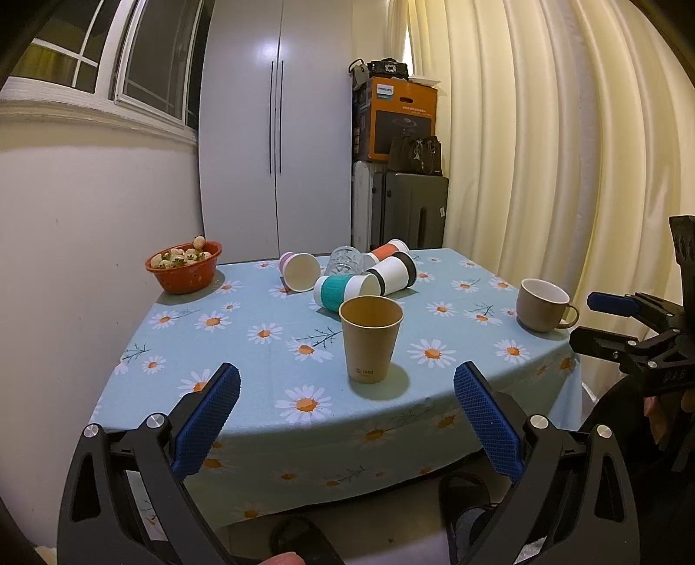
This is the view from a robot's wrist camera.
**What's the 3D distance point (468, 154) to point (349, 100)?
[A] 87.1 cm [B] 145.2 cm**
A

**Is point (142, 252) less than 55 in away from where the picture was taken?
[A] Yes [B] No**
A

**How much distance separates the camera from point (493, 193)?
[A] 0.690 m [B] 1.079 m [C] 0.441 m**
B

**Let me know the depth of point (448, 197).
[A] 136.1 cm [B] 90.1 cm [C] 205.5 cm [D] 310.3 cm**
A

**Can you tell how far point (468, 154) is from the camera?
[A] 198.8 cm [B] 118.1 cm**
B

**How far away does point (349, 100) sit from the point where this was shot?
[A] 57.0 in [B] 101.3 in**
A

